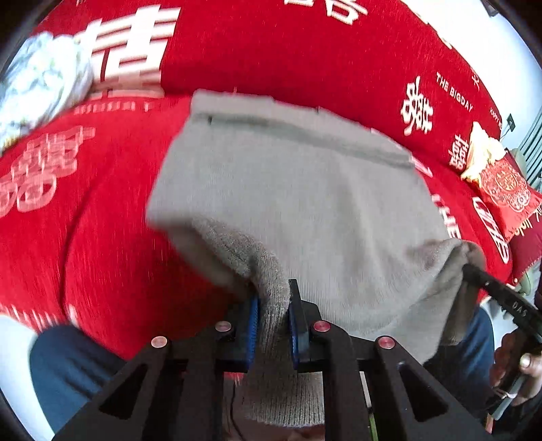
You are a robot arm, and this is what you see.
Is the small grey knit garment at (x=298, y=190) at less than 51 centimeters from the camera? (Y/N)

Y

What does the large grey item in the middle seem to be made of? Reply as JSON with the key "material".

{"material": "fabric"}

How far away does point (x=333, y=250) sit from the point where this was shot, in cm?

Along the camera's viewing axis, point (x=333, y=250) is 18.1 centimeters out.

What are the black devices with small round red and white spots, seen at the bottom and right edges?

They are robot grippers or hand-held grippers.

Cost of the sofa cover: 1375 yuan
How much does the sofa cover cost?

The sofa cover costs 1375 yuan.

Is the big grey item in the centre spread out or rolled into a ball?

Spread out

